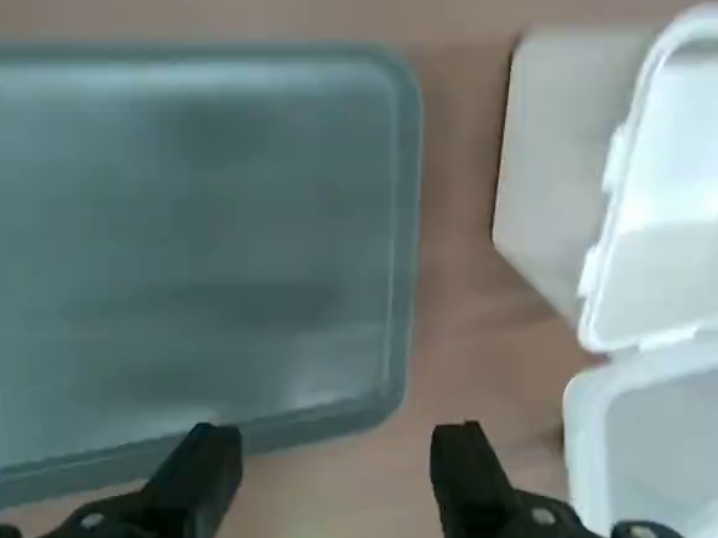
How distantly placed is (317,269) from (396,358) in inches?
3.52

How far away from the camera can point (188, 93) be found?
0.23 meters

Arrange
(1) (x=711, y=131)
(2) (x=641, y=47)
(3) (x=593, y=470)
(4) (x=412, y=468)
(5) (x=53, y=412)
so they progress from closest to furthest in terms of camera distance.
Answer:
(2) (x=641, y=47), (3) (x=593, y=470), (5) (x=53, y=412), (1) (x=711, y=131), (4) (x=412, y=468)

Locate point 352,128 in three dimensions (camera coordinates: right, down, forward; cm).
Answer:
(-0.3, -7.3, 25.1)

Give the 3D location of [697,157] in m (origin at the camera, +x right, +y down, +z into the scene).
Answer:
(0.235, -0.077, 0.326)

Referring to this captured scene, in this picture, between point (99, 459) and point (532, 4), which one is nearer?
point (532, 4)

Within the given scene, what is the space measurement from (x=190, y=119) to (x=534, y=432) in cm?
37.9

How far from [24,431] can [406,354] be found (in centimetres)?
23.3

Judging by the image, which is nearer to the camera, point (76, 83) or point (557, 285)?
point (76, 83)

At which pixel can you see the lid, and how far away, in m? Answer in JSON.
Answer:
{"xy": [665, 452], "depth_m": 0.348}

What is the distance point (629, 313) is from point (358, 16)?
8.17 inches

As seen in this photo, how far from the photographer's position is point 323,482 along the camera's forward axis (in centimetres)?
37.8

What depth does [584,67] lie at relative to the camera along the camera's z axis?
20.4 cm

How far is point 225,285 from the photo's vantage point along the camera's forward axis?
0.27 m

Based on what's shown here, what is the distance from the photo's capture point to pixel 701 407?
37.5 centimetres

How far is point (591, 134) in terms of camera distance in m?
0.20

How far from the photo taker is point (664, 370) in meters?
0.24

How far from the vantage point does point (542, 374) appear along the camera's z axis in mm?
392
